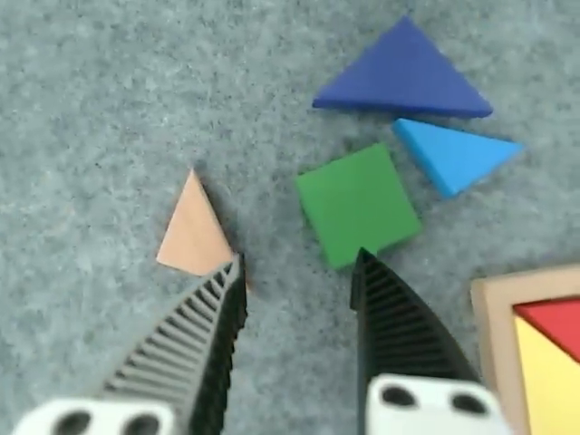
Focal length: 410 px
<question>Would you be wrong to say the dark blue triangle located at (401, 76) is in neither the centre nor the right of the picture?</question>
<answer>Yes.</answer>
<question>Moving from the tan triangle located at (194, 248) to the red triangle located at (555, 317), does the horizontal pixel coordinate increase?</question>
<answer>Yes.</answer>
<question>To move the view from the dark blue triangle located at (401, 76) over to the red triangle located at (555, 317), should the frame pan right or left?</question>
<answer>Right.</answer>
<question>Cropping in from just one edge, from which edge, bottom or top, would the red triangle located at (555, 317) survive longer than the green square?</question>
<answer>Top.</answer>
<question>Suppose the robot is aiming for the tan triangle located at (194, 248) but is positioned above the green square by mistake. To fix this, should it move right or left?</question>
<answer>Left.</answer>
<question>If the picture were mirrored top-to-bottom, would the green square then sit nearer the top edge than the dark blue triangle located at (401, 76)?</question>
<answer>Yes.</answer>
